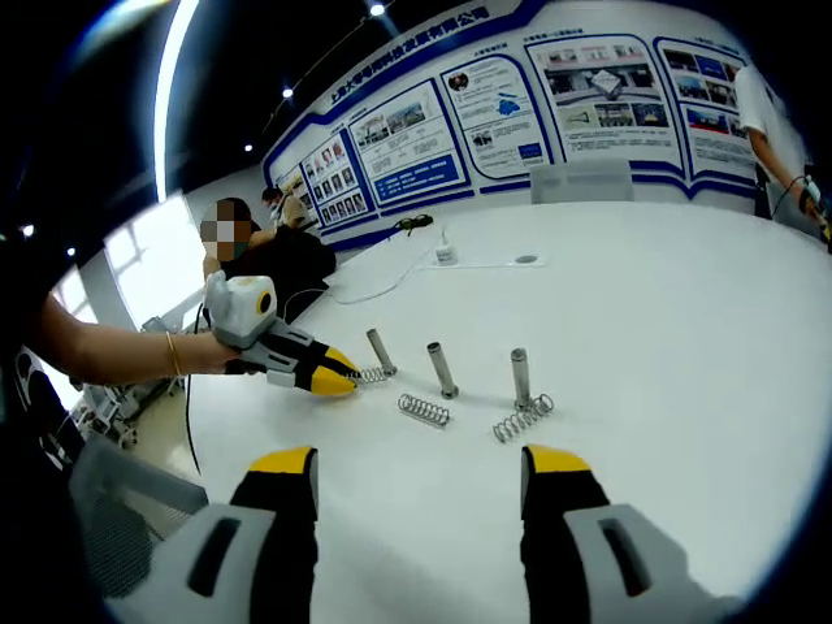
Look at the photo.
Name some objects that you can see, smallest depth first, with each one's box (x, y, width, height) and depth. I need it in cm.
1. metal pin: [511, 348, 22, 62], 18.4 cm
2. metal pin: [426, 342, 33, 57], 24.7 cm
3. metal pin: [367, 328, 31, 49], 30.5 cm
4. gray chair: [530, 160, 104, 44], 75.6 cm
5. black sunglasses: [395, 214, 39, 23], 109.5 cm

